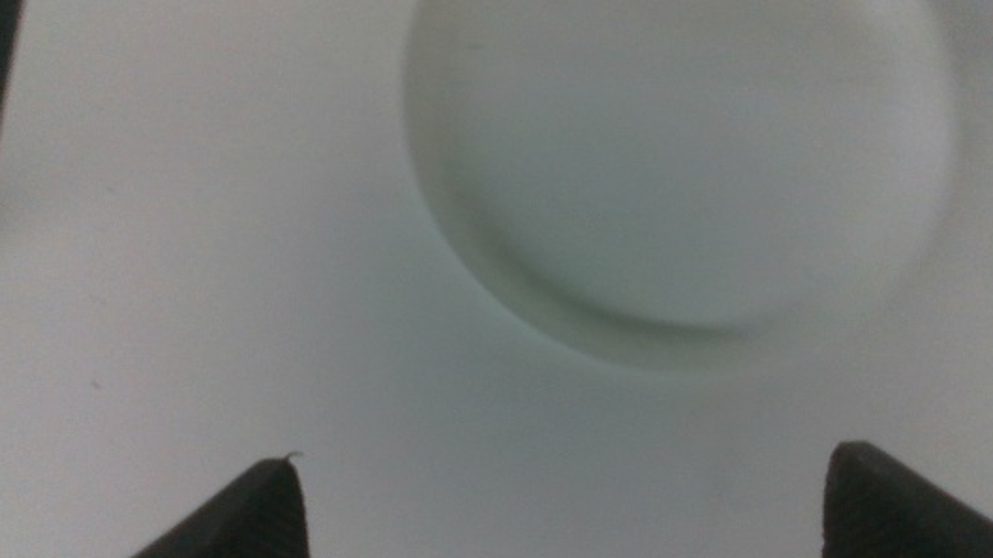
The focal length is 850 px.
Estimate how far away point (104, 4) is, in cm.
30.3
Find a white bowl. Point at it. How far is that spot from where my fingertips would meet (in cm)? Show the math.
Where the fingertips would meet: at (568, 515), depth ~ 11.9 cm
White bowl: at (680, 143), depth ~ 30.4 cm
Ahead = object depth - fingertip depth = 30.4 - 11.9 = 18.5 cm
Right of the fingertips ~ 4.6 cm
Down from the fingertips ~ -8.5 cm
Total distance = sqrt(ahead**2 + right**2 + down**2) = sqrt(18.5**2 + 4.6**2 + (-8.5)**2) = 20.9 cm
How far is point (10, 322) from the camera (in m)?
0.286
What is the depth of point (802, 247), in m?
0.302
